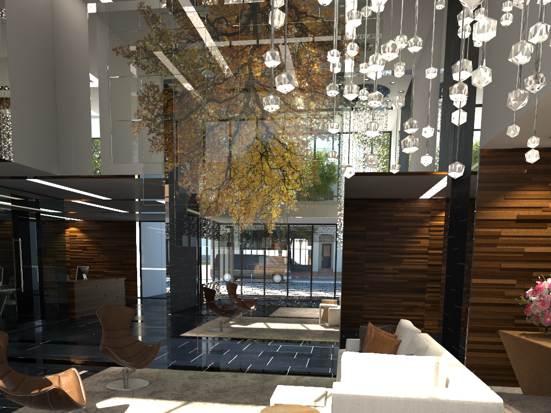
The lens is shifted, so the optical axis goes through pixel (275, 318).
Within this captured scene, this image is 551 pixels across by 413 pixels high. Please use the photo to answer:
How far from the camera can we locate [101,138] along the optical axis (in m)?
7.38

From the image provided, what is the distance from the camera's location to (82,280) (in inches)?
469

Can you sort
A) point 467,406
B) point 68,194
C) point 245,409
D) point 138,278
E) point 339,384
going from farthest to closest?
point 138,278 > point 68,194 > point 245,409 > point 339,384 > point 467,406

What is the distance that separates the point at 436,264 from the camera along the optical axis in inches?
381

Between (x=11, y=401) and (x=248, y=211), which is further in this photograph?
(x=248, y=211)

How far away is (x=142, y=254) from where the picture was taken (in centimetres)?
1702

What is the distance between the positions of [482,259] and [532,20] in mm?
2424

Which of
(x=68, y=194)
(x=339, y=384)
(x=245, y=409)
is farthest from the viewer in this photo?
(x=68, y=194)

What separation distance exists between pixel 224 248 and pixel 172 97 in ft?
7.31

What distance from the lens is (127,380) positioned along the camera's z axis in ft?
17.8

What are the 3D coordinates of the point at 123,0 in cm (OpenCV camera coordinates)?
(-202, -422, 616)

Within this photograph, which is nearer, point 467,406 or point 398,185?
point 467,406

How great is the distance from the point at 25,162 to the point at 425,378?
6488 millimetres

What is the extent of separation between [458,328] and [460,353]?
336 mm

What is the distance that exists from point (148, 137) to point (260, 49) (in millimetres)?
1870

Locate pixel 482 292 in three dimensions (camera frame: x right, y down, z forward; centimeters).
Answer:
(247, -30, 553)

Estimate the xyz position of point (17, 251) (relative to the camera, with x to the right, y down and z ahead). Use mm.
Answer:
(-5135, -1324, 9234)

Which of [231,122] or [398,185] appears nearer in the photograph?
[231,122]

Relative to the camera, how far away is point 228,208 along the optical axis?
6.30 m

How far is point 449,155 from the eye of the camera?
6.68 metres

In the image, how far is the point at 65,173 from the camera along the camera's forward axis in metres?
7.53

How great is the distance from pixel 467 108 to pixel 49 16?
641 cm

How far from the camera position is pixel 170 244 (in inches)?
292
